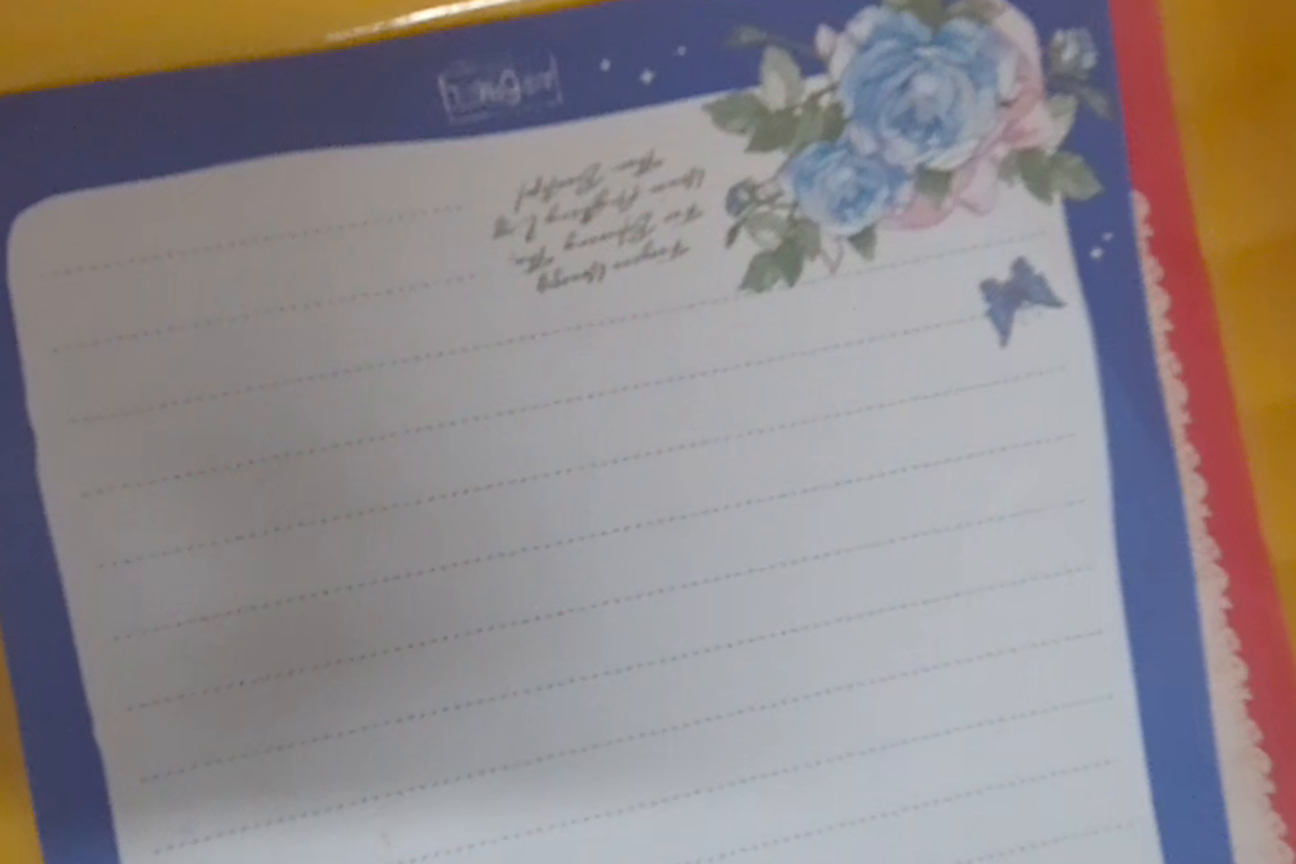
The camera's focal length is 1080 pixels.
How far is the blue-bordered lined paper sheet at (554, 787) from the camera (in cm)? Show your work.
Real size: about 16.6 cm
Edge pixels: (49, 863), (1204, 690)
Size in the image = sqrt((1204 - 49)^2 + (863 - 690)^2) = 1168 px
Distance from the camera = focal length * real size / size in the image = 1080 * 16.6 / 1168 = 15.3 cm
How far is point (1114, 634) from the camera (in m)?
0.16
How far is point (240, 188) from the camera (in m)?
0.14
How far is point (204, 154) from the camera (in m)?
0.14
